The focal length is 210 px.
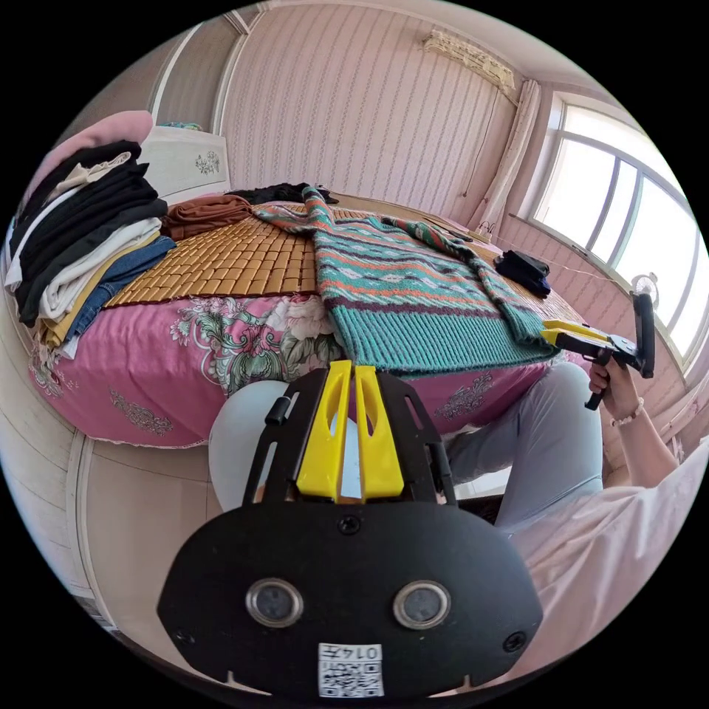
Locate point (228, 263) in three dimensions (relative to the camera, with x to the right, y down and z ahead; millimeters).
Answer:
(-234, -181, 315)

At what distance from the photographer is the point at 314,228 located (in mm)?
423

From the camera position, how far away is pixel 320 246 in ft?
1.181

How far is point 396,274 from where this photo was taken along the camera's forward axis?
1.070 ft

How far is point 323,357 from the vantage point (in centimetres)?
25.0

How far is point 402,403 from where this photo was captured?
0.092m

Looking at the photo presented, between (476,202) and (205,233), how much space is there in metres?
2.802

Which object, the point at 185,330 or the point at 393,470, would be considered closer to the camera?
the point at 393,470

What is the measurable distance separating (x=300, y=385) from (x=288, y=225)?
1.772 feet

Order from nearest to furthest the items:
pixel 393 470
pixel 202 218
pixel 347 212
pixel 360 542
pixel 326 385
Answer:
pixel 360 542
pixel 393 470
pixel 326 385
pixel 202 218
pixel 347 212

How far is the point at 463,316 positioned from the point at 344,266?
202 millimetres

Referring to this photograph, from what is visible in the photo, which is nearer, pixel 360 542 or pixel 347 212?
pixel 360 542

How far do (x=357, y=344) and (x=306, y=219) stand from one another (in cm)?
48.0

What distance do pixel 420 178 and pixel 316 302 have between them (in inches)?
94.42

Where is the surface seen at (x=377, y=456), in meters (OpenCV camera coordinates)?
(0.008, 0.034, 0.071)

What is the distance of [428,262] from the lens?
402mm

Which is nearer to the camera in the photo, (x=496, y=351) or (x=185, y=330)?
(x=185, y=330)

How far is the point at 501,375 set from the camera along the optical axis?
0.367 m

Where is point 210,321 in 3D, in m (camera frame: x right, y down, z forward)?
(-0.187, -0.052, 0.227)

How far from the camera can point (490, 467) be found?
1.540ft

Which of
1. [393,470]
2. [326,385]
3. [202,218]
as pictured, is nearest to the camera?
[393,470]

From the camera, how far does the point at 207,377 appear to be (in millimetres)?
219

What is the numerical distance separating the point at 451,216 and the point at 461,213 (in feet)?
0.507
